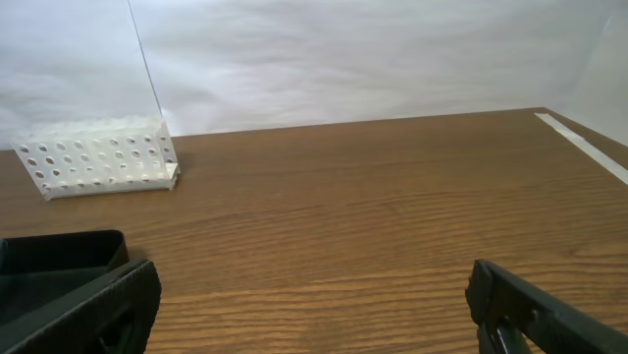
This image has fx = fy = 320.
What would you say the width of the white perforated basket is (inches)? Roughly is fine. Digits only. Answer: 4
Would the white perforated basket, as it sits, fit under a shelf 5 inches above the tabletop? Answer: yes
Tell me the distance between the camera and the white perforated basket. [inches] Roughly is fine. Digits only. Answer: 17
